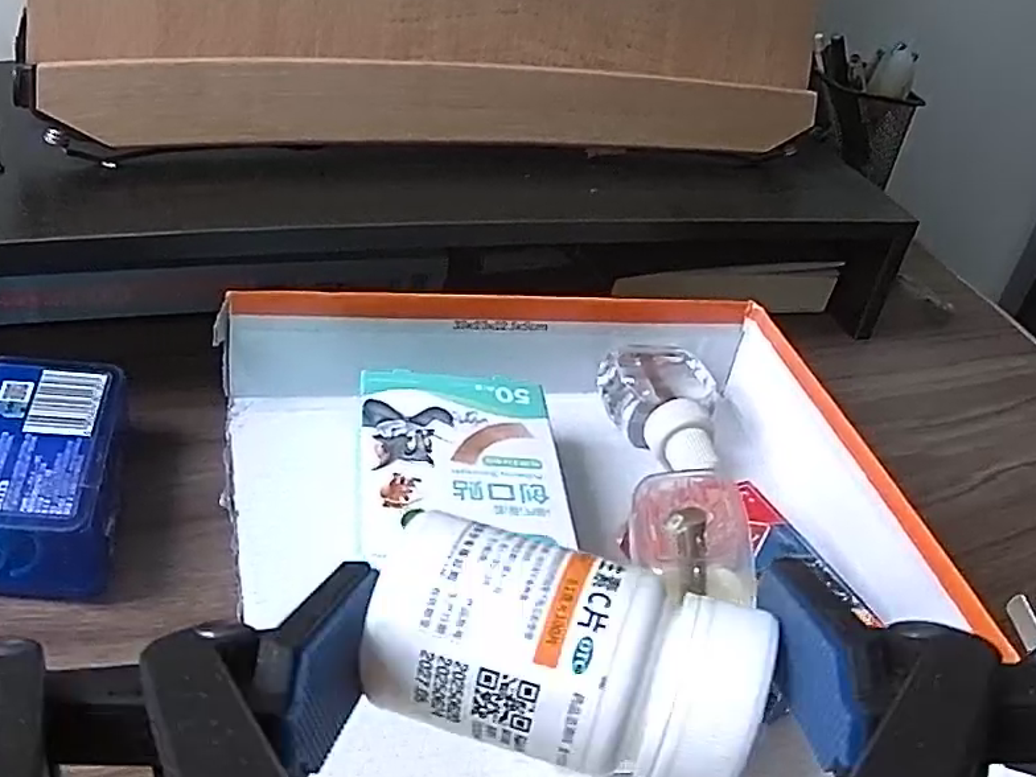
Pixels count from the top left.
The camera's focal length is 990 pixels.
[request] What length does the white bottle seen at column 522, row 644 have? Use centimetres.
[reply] Somewhere around 5.5 cm.
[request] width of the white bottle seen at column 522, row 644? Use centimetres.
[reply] 2.9 cm or so.
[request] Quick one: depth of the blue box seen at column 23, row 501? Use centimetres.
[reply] It's about 27.2 cm away.
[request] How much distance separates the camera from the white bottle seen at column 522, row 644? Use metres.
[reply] Looks like 0.125 m.
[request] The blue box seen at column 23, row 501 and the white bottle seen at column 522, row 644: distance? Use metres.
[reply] Around 0.221 m, point to point.
